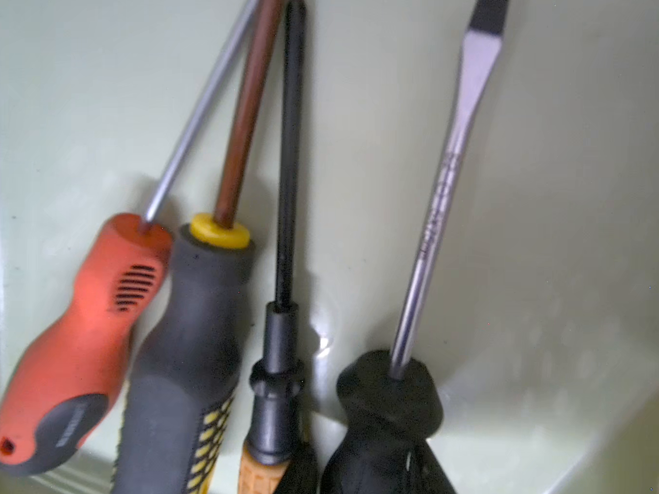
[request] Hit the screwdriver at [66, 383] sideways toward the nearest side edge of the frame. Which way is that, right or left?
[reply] left
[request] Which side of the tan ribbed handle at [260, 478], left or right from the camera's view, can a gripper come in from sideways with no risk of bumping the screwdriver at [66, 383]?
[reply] right
